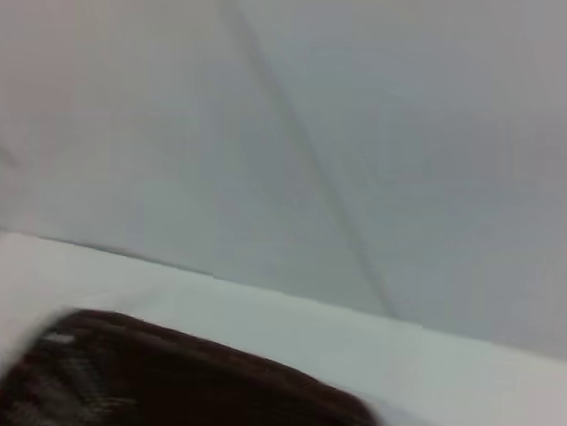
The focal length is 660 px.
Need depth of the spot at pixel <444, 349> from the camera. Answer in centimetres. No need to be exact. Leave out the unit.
49
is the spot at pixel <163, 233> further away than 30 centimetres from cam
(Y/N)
Y
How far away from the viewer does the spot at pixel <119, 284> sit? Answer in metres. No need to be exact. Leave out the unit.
0.67
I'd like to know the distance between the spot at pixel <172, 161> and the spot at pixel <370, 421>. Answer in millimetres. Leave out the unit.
211
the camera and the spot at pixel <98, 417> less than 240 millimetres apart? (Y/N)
N
